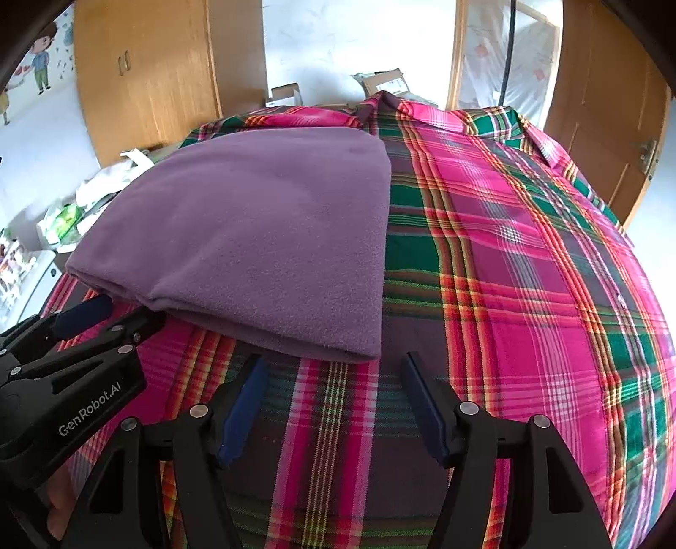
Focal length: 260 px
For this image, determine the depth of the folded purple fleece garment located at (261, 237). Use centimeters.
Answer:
12.6 centimeters.
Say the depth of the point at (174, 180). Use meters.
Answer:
0.156 meters.
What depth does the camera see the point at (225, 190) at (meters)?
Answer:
0.146 meters.
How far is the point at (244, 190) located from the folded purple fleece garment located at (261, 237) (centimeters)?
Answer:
4.5 centimeters.
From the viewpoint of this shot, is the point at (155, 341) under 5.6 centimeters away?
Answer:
No.
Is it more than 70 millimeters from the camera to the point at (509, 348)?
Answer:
Yes.
